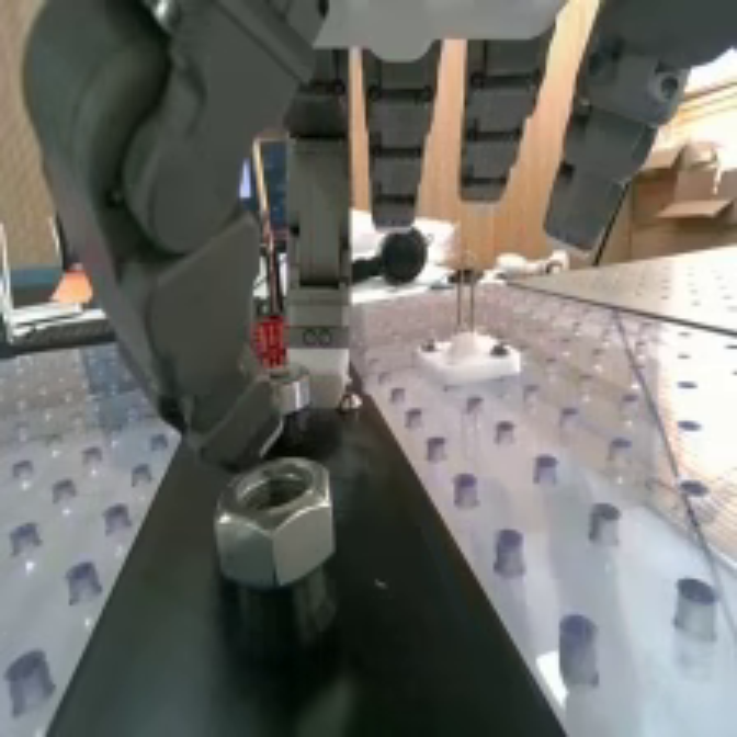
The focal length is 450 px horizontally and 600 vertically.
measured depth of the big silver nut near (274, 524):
0.07m.
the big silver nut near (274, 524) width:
0.02m.
